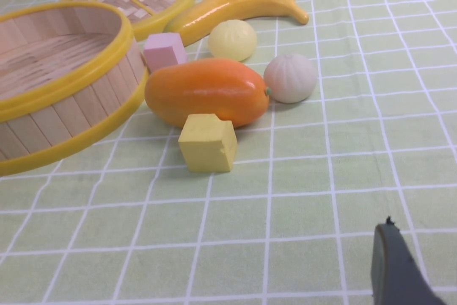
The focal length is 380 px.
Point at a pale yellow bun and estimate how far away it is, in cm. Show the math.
Position in the image: (232, 40)
Opposite edges: (209, 35), (257, 43)
Size in pixels = √((257 - 209)² + (43 - 35)²) = 49 px
Physical size ≈ 5.4 cm
Depth = focal length × physical size / size in pixels = 380 × 5.4 / 49 = 41.9 cm
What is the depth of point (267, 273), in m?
0.24
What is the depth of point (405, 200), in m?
0.27
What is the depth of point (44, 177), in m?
0.33
